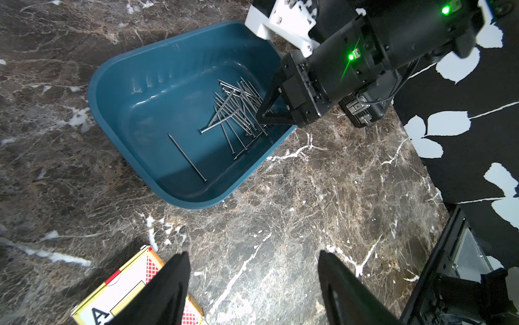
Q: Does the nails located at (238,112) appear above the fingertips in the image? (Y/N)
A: Y
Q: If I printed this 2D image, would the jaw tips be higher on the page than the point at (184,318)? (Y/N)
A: Y
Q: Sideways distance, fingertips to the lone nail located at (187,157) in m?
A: 0.087 m to the left
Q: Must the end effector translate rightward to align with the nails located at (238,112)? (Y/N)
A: N
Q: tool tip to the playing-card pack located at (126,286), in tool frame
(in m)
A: 0.117 m to the left / 0.085 m down / 0.036 m forward
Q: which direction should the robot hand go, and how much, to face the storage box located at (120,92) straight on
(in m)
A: 0.144 m to the left / 0.058 m up
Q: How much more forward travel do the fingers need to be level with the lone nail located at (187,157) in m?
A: 0.148 m
